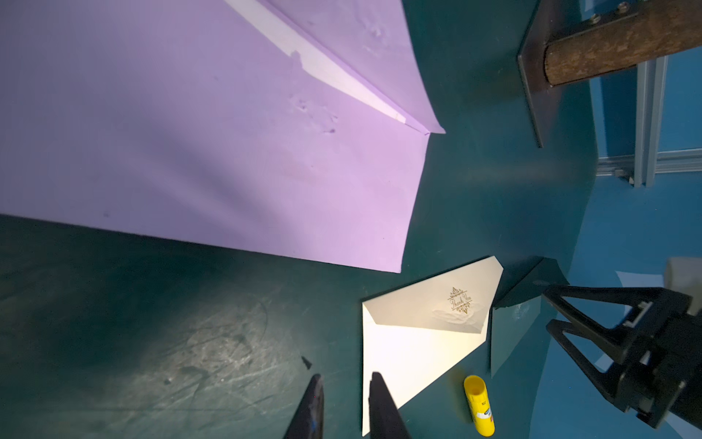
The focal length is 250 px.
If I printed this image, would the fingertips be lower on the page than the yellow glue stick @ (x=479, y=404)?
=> No.
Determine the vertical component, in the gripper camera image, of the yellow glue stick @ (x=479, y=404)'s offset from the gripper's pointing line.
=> Down by 22.0cm.
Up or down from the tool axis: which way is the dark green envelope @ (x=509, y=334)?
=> Down.
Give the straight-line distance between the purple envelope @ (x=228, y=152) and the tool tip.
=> Around 10.2cm.
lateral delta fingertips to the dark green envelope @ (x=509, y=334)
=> Right by 25.0cm.
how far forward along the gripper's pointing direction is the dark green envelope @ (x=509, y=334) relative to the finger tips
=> Around 20.9cm.
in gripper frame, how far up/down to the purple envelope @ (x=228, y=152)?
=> Up by 6.8cm.
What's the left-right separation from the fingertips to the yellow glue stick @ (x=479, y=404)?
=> Right by 16.1cm.
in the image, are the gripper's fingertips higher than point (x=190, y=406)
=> Yes.
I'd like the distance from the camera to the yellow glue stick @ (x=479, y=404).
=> Around 29.8cm.
